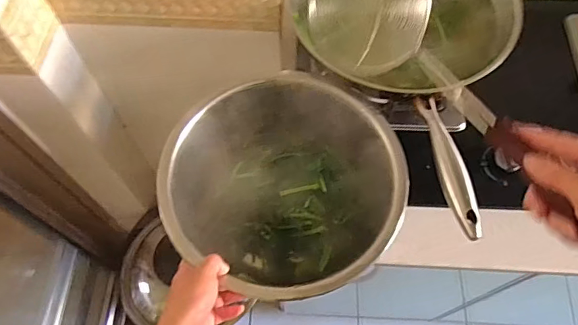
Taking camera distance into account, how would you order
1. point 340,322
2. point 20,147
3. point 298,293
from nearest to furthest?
point 298,293 → point 20,147 → point 340,322

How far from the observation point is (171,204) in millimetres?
568

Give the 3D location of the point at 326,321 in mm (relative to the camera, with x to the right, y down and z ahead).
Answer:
(110, 461, 1349)

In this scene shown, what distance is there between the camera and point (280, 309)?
129.8 cm

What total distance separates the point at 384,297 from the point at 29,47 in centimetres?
114.2

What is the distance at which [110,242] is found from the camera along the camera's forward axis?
113.8 centimetres

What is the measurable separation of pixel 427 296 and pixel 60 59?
3.828 ft

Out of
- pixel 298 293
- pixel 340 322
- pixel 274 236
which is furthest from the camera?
pixel 340 322

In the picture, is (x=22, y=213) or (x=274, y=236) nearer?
(x=274, y=236)

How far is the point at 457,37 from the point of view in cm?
66.6

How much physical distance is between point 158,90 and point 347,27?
0.73 meters

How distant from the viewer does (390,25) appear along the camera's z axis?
515 millimetres

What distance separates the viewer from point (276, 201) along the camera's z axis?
23.66 inches

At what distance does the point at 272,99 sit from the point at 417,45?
236mm

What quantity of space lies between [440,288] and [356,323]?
274 mm

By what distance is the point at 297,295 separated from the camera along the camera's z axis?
533 millimetres

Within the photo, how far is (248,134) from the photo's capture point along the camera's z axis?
2.132ft

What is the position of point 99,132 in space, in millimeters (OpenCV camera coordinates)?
(-354, -56, 868)

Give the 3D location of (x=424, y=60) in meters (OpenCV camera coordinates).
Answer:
(0.136, -0.102, 0.466)

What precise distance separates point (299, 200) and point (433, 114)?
19.7 centimetres

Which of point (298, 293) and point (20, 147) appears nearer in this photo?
point (298, 293)

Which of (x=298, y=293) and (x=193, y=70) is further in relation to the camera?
(x=193, y=70)

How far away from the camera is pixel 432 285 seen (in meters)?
1.40
